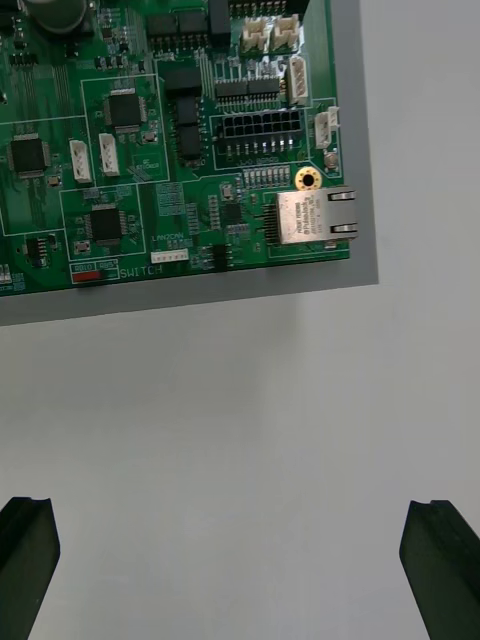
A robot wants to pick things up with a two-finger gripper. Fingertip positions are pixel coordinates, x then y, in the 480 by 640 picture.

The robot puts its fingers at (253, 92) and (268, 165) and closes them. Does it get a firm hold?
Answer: Yes

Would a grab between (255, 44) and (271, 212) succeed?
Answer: No

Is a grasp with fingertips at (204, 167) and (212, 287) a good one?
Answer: No

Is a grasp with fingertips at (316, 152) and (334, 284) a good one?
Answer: Yes

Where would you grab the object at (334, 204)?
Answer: [[305, 159], [313, 278]]

